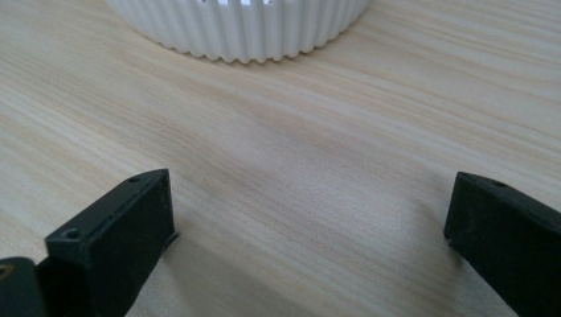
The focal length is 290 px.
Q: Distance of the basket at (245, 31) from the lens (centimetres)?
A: Roughly 13.8 centimetres.
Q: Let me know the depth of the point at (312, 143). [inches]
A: Its depth is about 5.5 inches.
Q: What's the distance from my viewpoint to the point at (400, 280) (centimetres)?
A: That's 11.0 centimetres.
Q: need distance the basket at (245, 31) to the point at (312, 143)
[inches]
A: Approximately 2.5 inches.
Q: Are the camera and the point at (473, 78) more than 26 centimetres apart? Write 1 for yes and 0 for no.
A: 0
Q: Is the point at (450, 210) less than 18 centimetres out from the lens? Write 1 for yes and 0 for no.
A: 1
